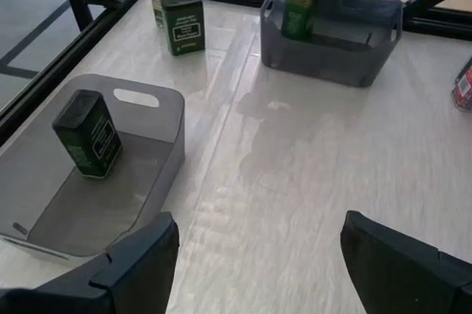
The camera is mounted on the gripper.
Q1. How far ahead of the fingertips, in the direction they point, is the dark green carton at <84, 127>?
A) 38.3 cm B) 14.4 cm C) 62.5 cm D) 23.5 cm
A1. D

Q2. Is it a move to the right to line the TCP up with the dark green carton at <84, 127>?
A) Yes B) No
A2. B

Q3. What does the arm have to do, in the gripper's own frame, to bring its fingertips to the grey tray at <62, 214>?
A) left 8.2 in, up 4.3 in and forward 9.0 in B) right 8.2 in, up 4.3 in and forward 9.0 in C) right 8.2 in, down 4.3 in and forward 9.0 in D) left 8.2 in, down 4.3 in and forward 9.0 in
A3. D

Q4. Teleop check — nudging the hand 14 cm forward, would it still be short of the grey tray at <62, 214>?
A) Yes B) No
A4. A

